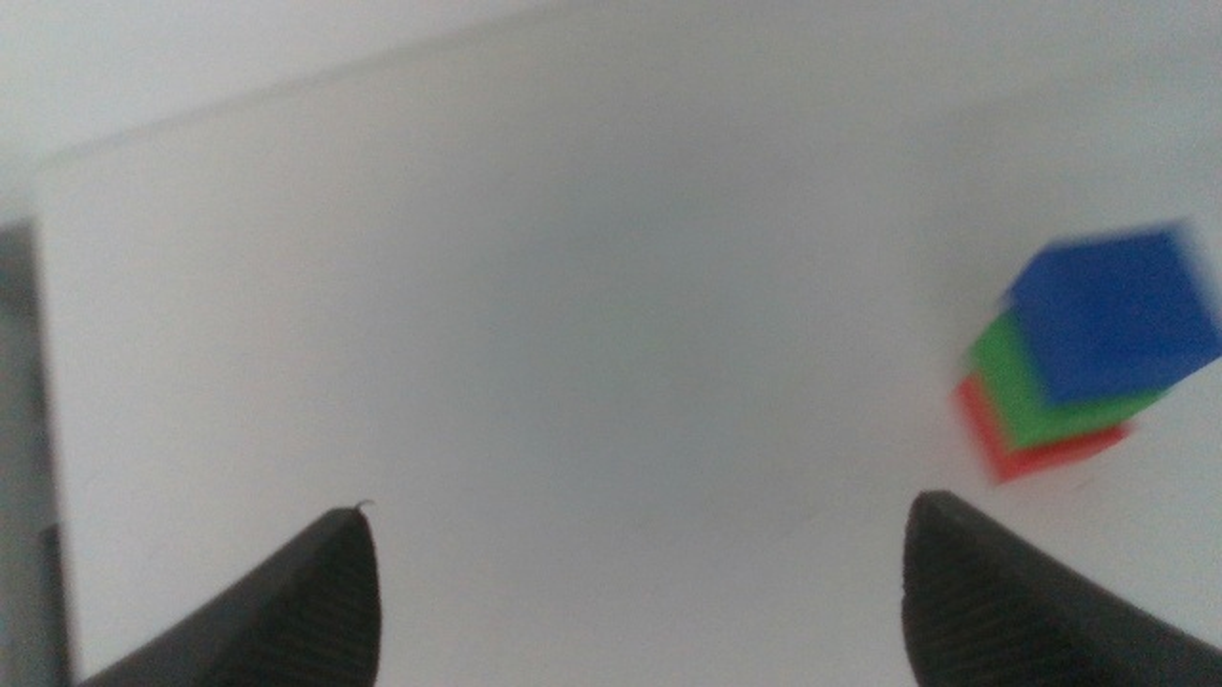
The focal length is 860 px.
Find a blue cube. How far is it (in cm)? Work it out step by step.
Location: (1110, 302)
Edges: (1102, 237), (1128, 393)
Span in pixels = sqrt((1128 - 1102)^2 + (393 - 237)^2) = 158 px
Real span: about 5.9 cm
Depth = focal length * real span / span in pixels = 860 * 5.9 / 158 = 32.1 cm
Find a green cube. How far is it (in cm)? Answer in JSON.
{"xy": [1041, 422], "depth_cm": 34.7}
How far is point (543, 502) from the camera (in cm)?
45.7
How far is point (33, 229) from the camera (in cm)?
61.0
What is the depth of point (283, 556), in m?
0.102
